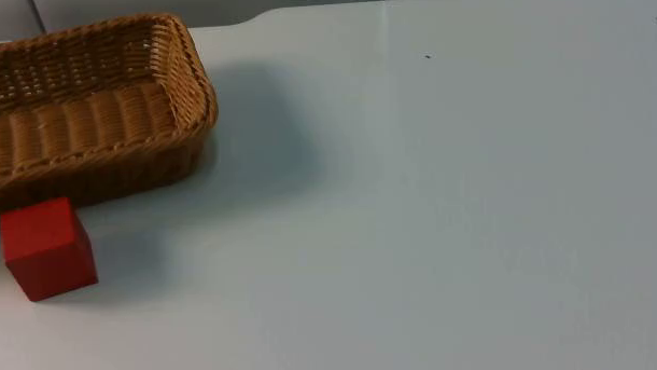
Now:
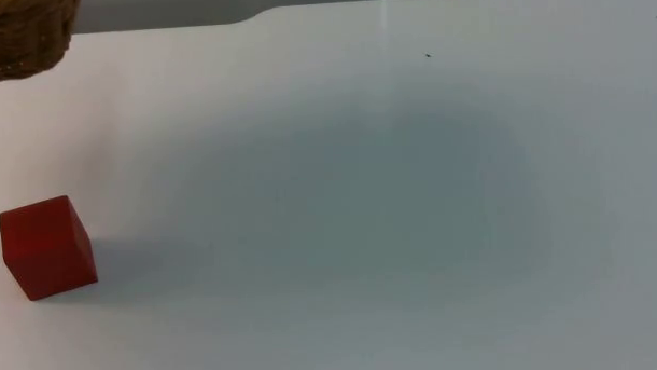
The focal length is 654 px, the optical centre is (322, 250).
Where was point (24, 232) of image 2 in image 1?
[24, 233]
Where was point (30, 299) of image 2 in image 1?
[31, 300]
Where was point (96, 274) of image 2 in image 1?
[96, 275]
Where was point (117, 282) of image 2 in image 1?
[117, 283]
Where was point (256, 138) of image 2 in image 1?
[257, 139]
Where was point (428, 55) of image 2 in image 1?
[427, 56]
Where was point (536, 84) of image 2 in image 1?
[538, 85]
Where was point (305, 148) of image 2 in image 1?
[305, 149]
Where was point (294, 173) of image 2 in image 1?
[294, 174]
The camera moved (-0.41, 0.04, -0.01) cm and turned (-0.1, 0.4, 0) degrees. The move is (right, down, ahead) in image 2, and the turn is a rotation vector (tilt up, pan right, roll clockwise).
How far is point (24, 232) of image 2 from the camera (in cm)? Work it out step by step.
Match in image 1: (24, 233)
Lens distortion: small
Without the rotation = (24, 233) rotated by (0.1, -0.4, 0) degrees = (18, 232)
Disparity in x = 18 - 24 = -6 px, too small to triangulate
Depth ≈ 46.5 cm
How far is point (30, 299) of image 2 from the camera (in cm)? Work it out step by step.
Match in image 1: (31, 300)
Lens distortion: small
Without the rotation = (31, 300) rotated by (0.1, -0.4, 0) degrees = (26, 299)
Disparity in x = 26 - 30 = -4 px, too small to triangulate
Depth ≈ 48.8 cm
